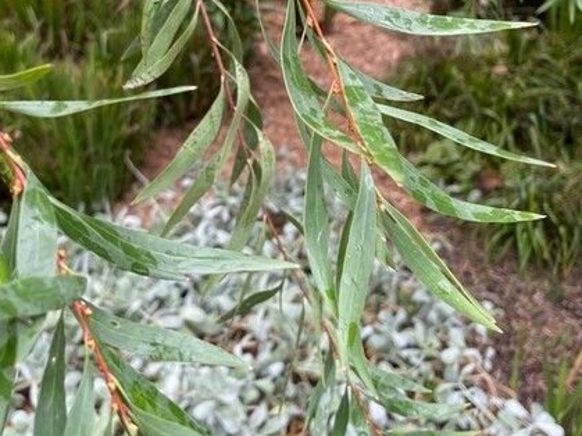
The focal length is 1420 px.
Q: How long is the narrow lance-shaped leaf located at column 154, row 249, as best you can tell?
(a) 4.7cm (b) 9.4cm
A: b
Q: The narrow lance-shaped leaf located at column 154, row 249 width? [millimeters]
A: 15mm
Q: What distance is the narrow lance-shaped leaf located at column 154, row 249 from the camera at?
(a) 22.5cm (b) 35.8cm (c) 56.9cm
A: c
